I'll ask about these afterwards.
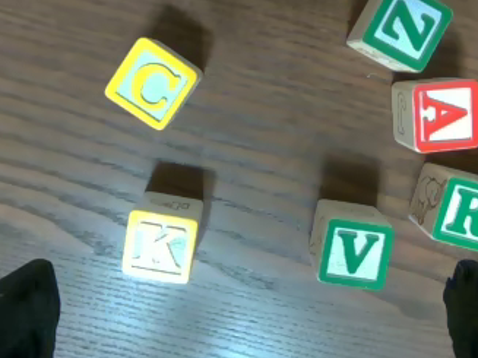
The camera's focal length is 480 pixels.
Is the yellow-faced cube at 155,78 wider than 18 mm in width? yep
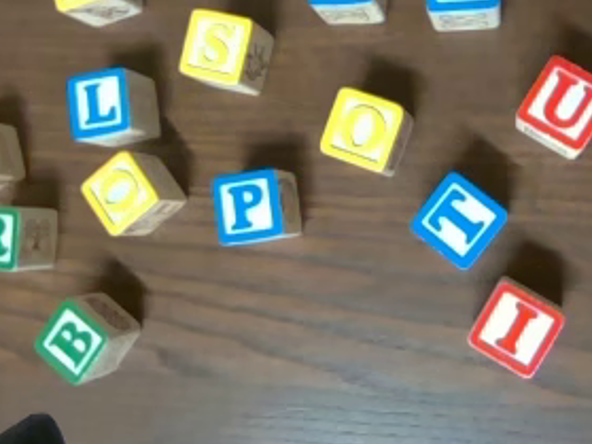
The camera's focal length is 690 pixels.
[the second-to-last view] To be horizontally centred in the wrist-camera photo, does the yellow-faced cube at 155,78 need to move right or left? right
